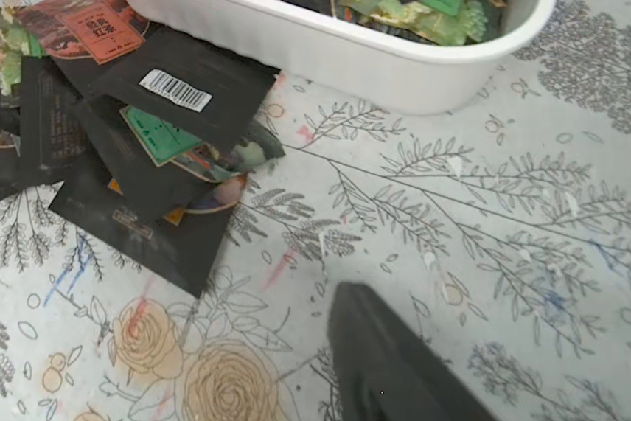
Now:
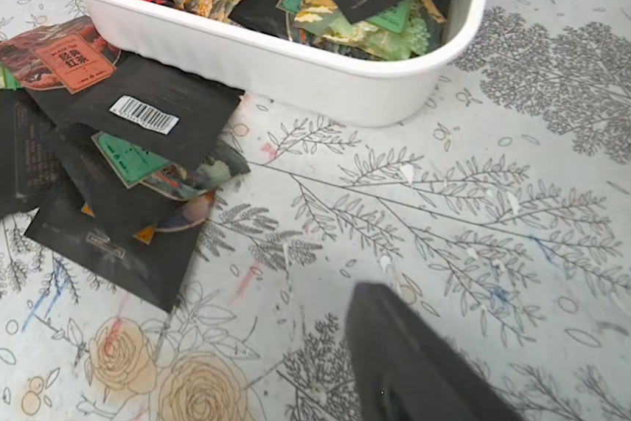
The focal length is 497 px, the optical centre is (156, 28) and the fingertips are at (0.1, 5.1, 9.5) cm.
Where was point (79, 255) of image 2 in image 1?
[105, 232]
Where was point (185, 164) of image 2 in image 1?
[217, 144]
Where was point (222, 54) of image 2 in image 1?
[259, 30]
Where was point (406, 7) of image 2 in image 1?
out of view
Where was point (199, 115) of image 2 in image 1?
[233, 93]
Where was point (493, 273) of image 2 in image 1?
[548, 277]
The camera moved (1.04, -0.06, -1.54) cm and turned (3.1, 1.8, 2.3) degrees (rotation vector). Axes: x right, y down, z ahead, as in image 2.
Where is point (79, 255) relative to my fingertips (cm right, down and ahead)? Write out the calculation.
In image 1: (105, 232)
Lens distortion: small
Corrected for the turn = (105, 232) rotated by (-3.1, -1.8, -2.3) degrees = (97, 267)
Disparity in x = 97 - 79 = 18 px
Pixels from centre = 97 - 156 = -59 px
Depth = (focal length * move right - pixels from centre * move ahead) / disparity = (497 * 1.04 - (-59) * (-1.54)) / 18 = (516.88 - 90.86) / 18 = 426.02 / 18 = 23.7 cm
Right of the camera ~ -3.7 cm
Down from the camera ~ 10.1 cm
Offset = (right, down, depth) - fingertips = (-3.7, 10.1, 23.7) - (0.1, 5.1, 9.5) = (-3.8, 5.0, 14.2) cm
Between the fingers? no
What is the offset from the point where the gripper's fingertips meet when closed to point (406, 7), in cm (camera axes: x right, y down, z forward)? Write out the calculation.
In image 1: out of view, so can't triangulate
Estimated depth ~ 28.4 cm
Right of the camera = (x - centre x) * depth / focal length = (406 - 156) * 28.4 / 497 = 14.3 cm
Down from the camera = (y - centre y) * depth / focal length = (7 - 28) * 28.4 / 497 = -1.2 cm
Offset = (right, down, depth) - fingertips = (14.3, -1.2, 28.4) - (0.1, 5.1, 9.5) = (14.2, -6.3, 18.9) cm
Between the fingers? no
